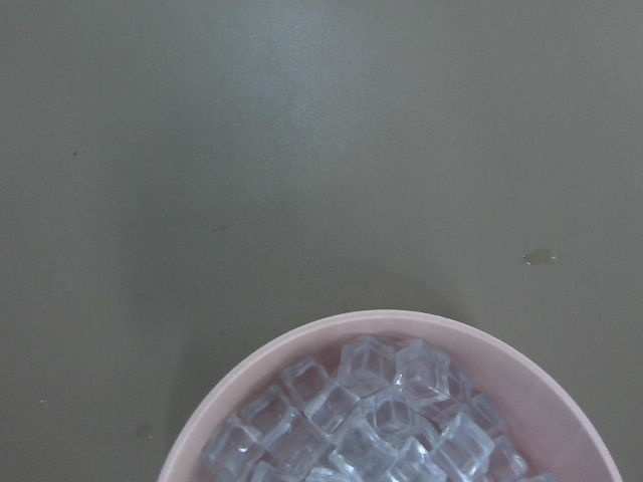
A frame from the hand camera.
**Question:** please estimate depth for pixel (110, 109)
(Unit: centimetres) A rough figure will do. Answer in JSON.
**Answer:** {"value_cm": 33}

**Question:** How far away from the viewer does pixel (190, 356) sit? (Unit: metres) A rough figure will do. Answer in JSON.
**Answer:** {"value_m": 0.30}

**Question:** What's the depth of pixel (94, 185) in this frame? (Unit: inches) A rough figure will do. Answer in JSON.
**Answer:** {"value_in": 13}

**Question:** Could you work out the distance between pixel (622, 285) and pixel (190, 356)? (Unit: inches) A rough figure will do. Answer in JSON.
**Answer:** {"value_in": 11}

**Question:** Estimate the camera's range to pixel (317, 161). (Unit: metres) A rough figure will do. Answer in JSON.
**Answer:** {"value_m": 0.33}

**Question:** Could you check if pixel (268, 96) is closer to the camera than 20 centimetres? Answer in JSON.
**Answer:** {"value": false}

